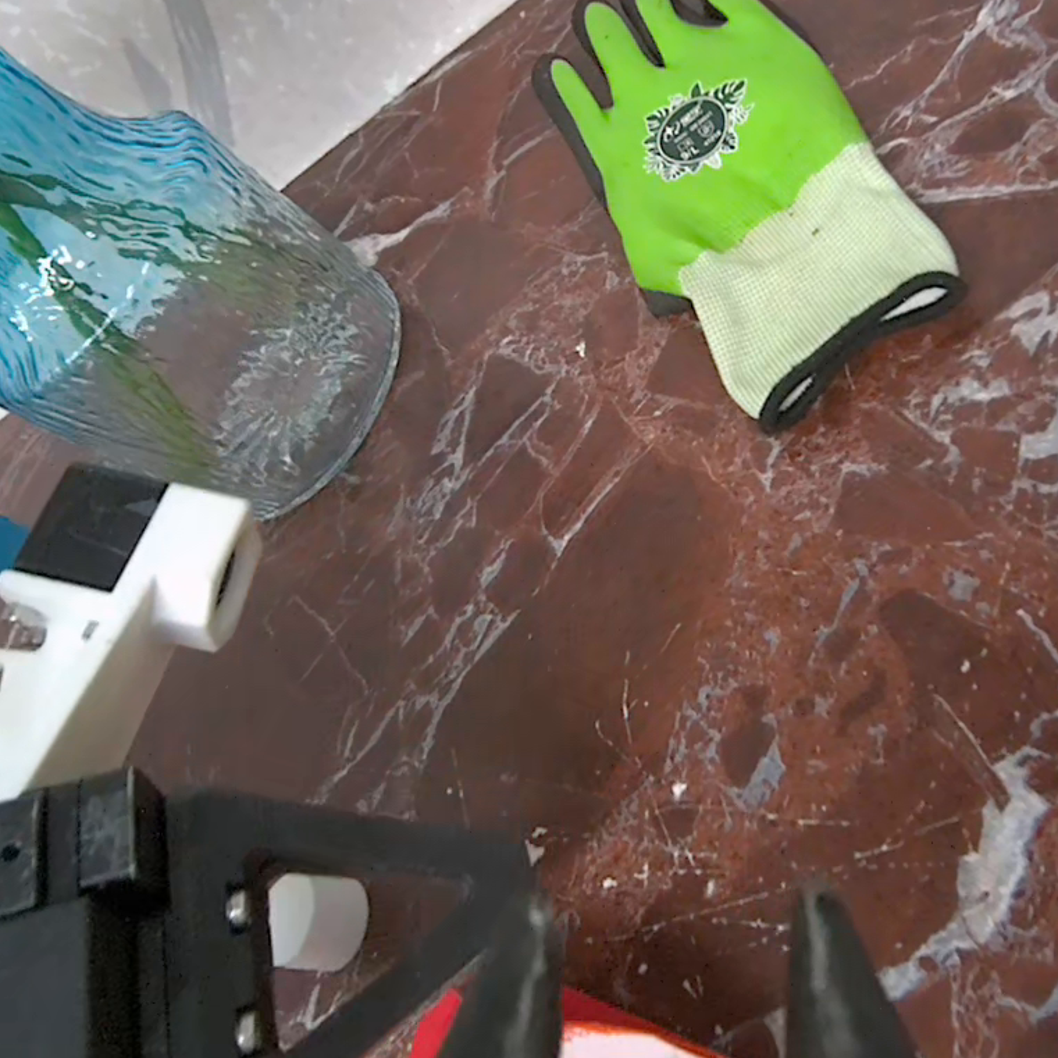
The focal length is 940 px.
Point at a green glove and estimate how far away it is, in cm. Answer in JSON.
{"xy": [766, 228], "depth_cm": 32.6}
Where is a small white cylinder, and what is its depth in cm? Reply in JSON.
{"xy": [323, 905], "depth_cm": 27.9}
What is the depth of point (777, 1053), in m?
0.22
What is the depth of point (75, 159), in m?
0.32
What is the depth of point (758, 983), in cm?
22.7
